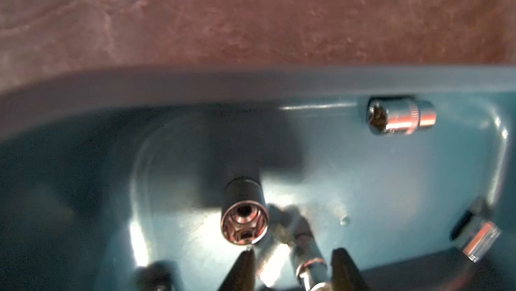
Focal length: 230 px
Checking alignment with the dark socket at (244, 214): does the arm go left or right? left
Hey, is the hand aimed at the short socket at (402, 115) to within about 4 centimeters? no
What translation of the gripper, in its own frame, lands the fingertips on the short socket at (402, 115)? 5.2 centimeters to the right, 4.5 centimeters up and 3.8 centimeters forward
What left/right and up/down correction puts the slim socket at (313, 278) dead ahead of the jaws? 1.0 centimeters to the right and 1.5 centimeters down
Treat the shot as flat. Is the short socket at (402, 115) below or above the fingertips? above
